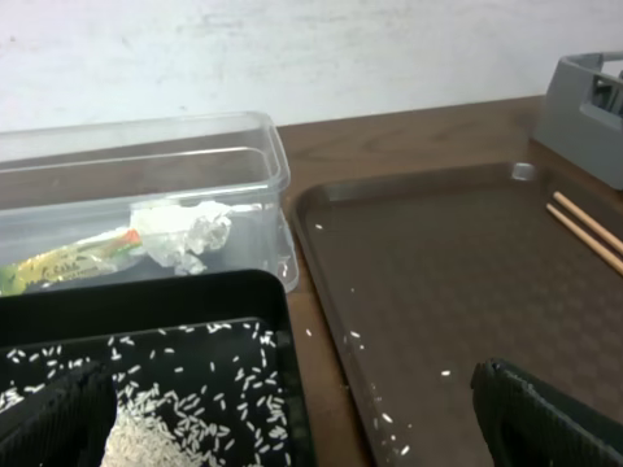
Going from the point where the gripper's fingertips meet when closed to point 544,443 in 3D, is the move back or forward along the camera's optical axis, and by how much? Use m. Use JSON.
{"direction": "back", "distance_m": 0.025}

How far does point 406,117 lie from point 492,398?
1.950ft

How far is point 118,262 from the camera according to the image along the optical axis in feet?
0.948

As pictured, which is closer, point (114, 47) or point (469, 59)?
point (114, 47)

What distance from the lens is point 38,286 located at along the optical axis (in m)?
0.292

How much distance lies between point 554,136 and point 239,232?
44.9 centimetres

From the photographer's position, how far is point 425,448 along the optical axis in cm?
23.8

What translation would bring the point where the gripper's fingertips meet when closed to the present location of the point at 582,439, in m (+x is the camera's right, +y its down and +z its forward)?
(0.046, -0.003, -0.031)

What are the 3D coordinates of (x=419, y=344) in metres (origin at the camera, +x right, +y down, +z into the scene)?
(0.075, 0.077, 0.297)

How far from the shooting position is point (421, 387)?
0.883ft

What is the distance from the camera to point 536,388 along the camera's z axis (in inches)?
3.09

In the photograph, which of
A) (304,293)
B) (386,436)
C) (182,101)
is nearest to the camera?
(386,436)

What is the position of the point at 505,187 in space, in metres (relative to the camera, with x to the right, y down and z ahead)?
(0.211, -0.050, 0.469)

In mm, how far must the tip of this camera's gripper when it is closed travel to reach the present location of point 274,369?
192

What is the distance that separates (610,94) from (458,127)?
0.178 metres

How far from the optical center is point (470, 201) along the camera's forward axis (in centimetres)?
44.6

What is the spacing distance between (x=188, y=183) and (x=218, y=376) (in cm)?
20.0

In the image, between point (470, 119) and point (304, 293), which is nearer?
point (304, 293)

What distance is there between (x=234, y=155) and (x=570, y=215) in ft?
1.088

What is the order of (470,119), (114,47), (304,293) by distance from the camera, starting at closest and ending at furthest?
1. (304,293)
2. (114,47)
3. (470,119)

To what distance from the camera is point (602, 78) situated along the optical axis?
0.470 m

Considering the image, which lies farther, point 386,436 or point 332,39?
point 332,39

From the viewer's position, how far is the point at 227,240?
30.0 cm

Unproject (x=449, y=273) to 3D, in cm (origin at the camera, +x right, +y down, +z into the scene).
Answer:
(11.5, 3.3, 35.8)

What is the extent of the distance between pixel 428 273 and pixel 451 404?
12.1 cm

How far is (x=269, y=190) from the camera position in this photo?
11.01 inches

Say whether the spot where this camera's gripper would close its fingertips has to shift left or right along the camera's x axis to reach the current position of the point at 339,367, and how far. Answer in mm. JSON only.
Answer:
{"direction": "right", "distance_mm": 24}
